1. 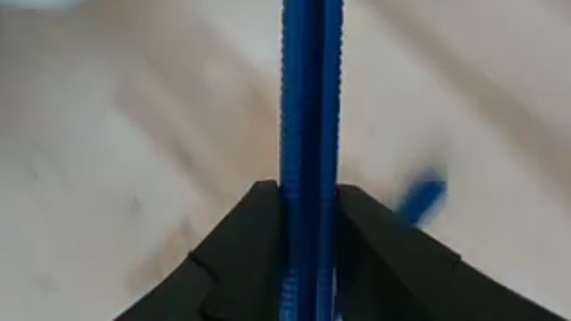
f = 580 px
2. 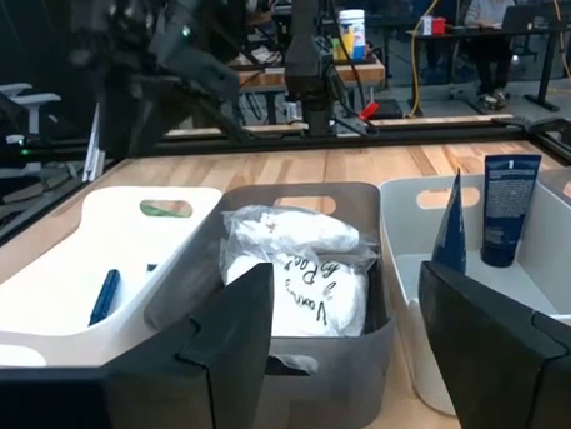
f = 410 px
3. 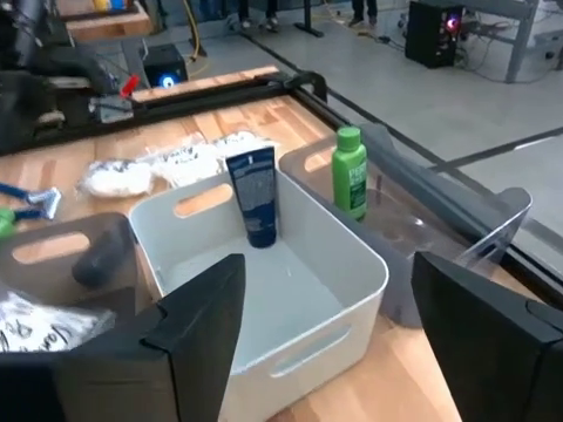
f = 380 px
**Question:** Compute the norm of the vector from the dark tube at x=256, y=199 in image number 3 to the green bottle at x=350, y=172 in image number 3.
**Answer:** About 3.8 in.

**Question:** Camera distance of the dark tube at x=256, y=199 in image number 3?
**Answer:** 14.2 in from the camera.

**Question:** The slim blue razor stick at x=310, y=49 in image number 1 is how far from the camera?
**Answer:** That's 3.6 in.

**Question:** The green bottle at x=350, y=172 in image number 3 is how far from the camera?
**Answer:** 14.9 in, roughly.

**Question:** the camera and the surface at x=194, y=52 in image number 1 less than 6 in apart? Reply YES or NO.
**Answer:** NO.

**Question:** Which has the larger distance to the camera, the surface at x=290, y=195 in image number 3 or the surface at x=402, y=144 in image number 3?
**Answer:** The surface at x=402, y=144 in image number 3 is deeper.

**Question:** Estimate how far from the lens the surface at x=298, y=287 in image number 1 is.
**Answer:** I'd say 3.9 in.

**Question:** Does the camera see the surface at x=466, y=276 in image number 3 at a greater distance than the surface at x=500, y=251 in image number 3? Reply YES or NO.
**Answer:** NO.

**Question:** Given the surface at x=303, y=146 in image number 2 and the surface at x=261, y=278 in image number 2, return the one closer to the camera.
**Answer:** That's the surface at x=261, y=278 in image number 2.

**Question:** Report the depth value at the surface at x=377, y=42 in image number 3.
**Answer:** The camera is 158.7 in from the surface at x=377, y=42 in image number 3.

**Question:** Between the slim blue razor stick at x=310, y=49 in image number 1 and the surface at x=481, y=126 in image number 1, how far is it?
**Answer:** I get 5.2 in.

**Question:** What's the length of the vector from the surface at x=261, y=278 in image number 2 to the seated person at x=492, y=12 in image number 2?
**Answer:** Straight line: 164.0 in.

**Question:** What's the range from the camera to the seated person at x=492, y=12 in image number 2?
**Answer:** It's about 133.8 in away.

